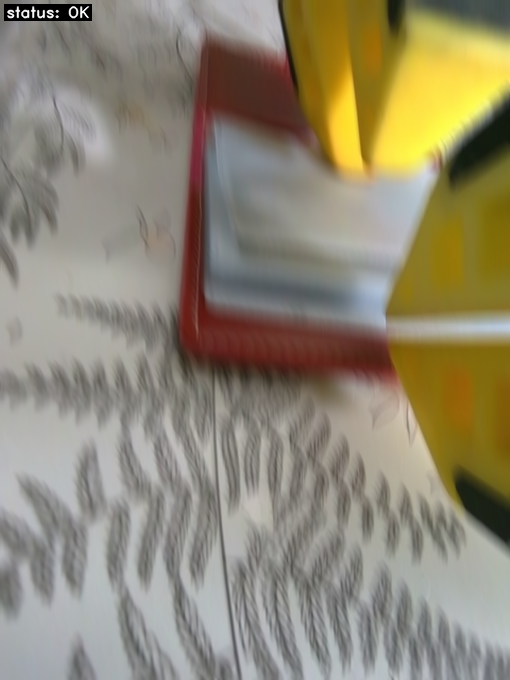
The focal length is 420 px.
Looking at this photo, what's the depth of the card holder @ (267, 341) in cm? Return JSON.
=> {"estimate_cm": 9.0}
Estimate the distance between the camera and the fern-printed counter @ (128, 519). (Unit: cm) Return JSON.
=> {"estimate_cm": 6.7}
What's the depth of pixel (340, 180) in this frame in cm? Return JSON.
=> {"estimate_cm": 13.4}
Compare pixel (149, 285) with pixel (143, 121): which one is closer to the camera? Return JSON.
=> {"estimate": "pixel (149, 285)"}
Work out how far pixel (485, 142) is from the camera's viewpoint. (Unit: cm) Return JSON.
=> {"estimate_cm": 5.5}
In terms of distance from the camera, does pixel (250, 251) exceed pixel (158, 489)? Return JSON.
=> {"estimate": true}
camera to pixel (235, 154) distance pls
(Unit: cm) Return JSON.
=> {"estimate_cm": 13.1}
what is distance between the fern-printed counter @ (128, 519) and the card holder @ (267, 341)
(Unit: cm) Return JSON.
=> {"estimate_cm": 4.3}
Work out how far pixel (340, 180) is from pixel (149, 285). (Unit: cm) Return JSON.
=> {"estimate_cm": 7.5}
